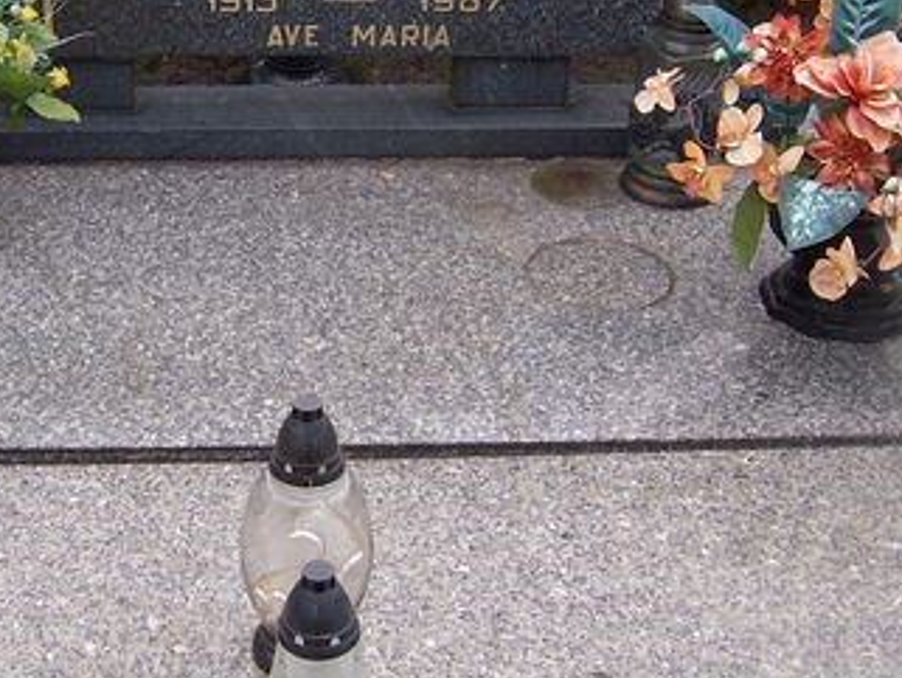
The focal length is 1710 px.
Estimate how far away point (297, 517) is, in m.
1.443
